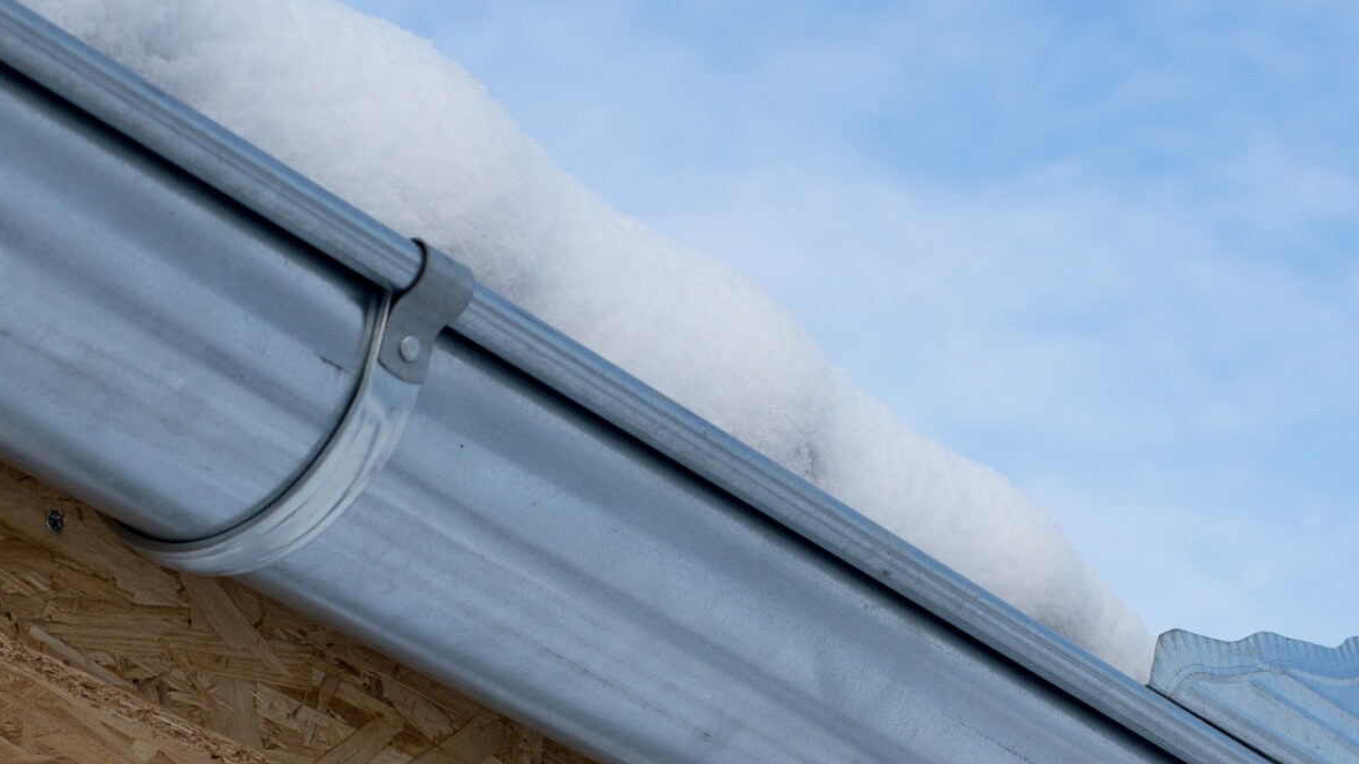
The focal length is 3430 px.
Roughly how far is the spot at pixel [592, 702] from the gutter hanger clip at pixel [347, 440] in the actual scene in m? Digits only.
0.17
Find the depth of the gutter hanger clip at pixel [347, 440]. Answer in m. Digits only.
1.29
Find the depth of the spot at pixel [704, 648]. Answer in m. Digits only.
1.39
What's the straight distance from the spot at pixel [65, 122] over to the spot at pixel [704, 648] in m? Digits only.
0.34
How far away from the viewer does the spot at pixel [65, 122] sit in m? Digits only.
1.21
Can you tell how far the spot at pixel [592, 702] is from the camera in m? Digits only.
1.40
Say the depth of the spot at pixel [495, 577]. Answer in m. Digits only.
1.34
